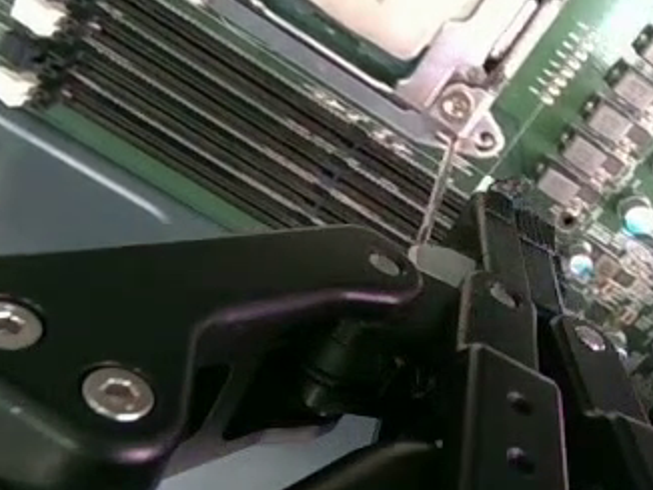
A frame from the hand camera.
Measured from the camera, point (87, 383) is 7.4cm away.
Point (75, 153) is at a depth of 22.4cm.
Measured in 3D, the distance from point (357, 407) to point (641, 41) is 12.7cm.
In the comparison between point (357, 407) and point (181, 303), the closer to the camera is point (181, 303).
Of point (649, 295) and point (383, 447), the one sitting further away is point (649, 295).
